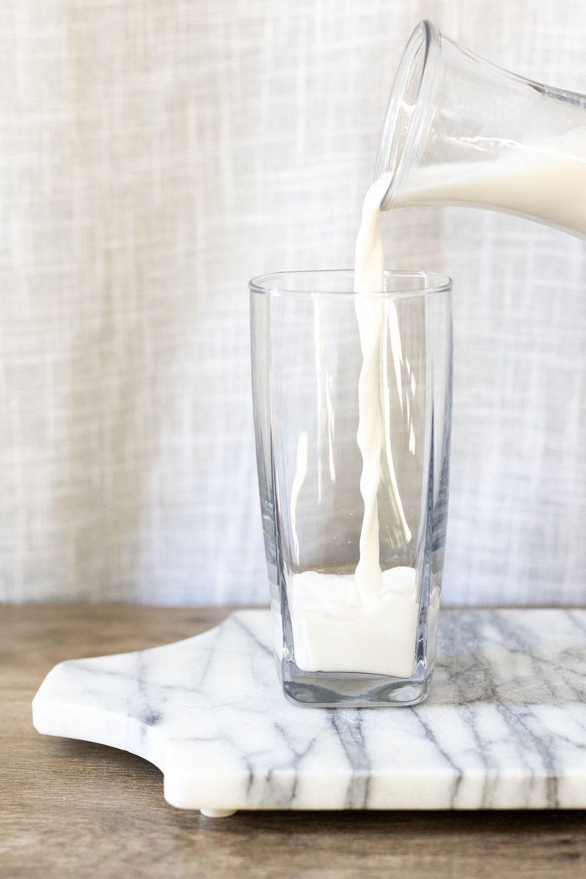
1. which one is more distant point column 27, row 379 or the glass base
Point column 27, row 379
2. What distance separates the glass rim at column 310, row 292 from the camera?
499 millimeters
3. What is the distance between the camera and point column 299, row 466?
517 millimeters
4. How far is it from the glass rim at column 310, row 292 over to point column 431, row 319?
45 millimeters
5. How far away does the drinking glass at column 331, row 482 sit from the point where this was shot?
513 millimeters
